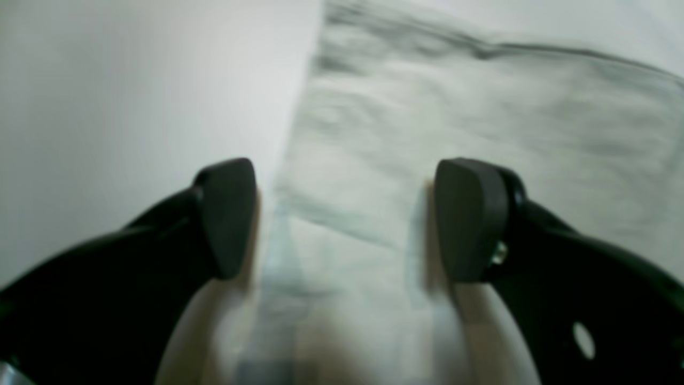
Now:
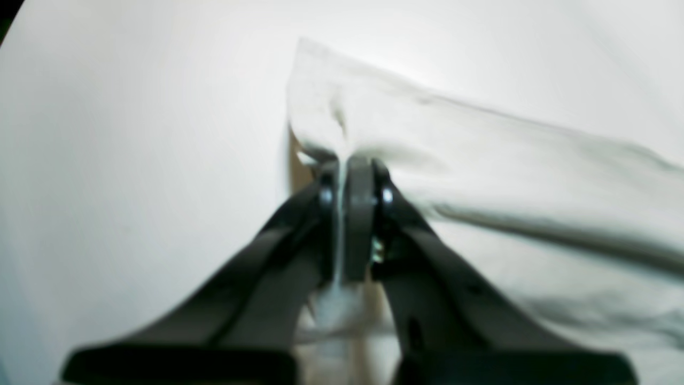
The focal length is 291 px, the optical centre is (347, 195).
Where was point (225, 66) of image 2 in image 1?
[183, 70]
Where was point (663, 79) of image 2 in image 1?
out of view
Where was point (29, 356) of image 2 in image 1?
out of view
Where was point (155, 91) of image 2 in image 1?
[101, 106]
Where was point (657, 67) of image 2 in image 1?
out of view
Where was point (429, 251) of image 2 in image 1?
on the gripper
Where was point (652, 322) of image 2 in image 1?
out of view
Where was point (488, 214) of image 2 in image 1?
hidden
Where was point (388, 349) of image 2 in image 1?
out of view
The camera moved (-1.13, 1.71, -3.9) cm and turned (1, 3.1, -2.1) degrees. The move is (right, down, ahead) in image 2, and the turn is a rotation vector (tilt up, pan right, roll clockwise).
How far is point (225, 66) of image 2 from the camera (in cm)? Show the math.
In image 1: (183, 70)
Lens distortion: small
With the camera's turn undone = (183, 70) rotated by (-1, -3.1, 2.1) degrees = (168, 66)
Shift in x = 168 − 225 = -57 px
Pixels from centre = 168 − 347 = -179 px
Depth = (focal length × move right − pixels from centre × move ahead) / shift = (291 × (-1.13) − (-179) × (-3.9)) / (-57) = (-328.83 − 698.1) / (-57) = -1026.93 / (-57) = 18.0 cm
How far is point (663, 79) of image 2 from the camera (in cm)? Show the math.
In image 1: out of view, so can't triangulate
Depth by eye ≈ 18.5 cm
